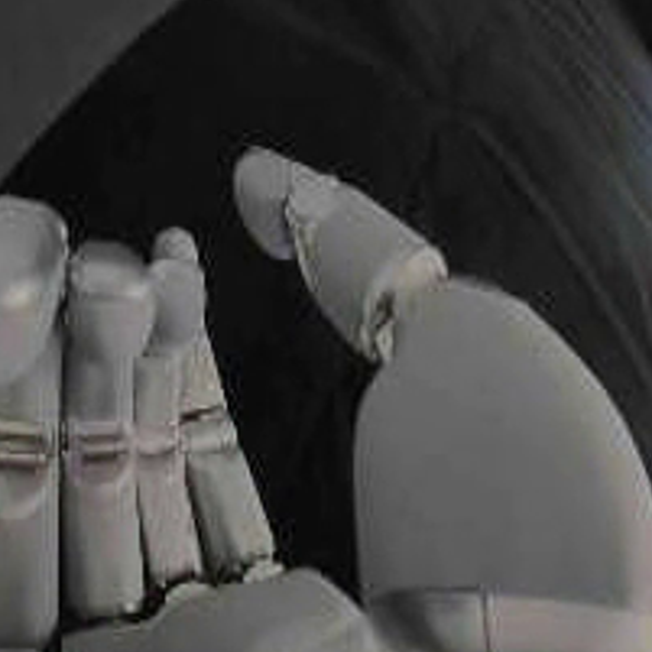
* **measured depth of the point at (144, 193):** 0.552 metres.
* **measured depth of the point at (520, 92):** 1.101 metres.
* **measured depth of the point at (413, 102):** 0.858 metres.
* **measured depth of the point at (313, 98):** 0.730 metres.
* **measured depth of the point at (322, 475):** 0.590 metres.
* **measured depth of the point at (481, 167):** 0.923 metres.
